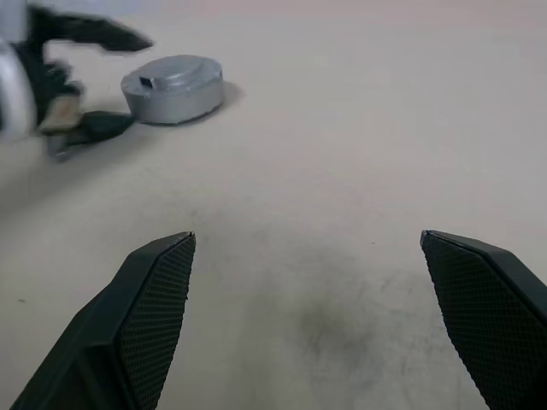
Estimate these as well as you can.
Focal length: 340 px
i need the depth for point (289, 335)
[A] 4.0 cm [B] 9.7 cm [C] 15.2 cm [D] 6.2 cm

C

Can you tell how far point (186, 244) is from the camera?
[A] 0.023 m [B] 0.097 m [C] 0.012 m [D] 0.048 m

B

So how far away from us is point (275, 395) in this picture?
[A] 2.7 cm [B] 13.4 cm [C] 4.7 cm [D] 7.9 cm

B

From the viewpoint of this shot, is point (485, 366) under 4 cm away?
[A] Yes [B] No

B

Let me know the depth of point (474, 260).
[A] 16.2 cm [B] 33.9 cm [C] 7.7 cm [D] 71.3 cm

C

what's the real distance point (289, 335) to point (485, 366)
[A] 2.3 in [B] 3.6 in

B

